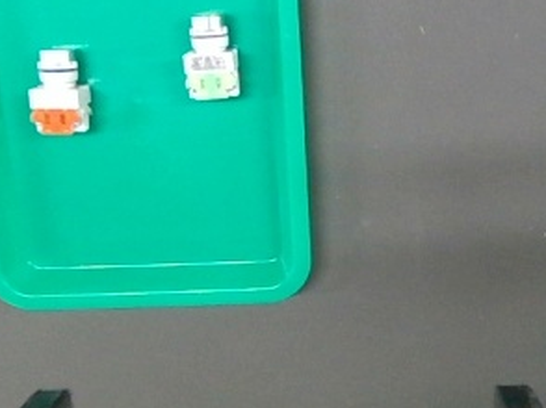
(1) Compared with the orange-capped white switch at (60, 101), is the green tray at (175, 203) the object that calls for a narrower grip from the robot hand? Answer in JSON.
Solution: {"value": "no"}
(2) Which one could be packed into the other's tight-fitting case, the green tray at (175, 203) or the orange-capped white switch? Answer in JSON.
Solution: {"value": "the orange-capped white switch"}
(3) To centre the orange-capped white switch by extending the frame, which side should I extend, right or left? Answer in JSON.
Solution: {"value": "left"}
